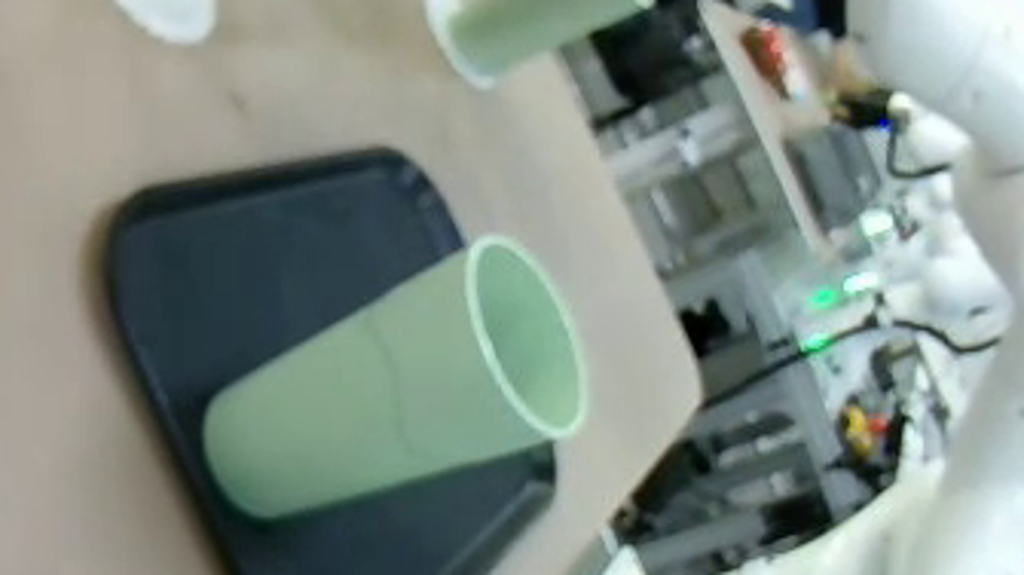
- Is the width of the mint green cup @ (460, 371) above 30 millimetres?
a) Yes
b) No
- a) Yes
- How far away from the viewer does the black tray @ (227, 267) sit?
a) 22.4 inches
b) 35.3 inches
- a) 22.4 inches
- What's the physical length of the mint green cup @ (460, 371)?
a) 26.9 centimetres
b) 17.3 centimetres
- b) 17.3 centimetres
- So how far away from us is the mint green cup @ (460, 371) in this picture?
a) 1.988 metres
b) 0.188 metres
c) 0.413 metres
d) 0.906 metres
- c) 0.413 metres
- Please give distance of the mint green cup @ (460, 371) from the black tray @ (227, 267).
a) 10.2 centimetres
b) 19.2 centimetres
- b) 19.2 centimetres
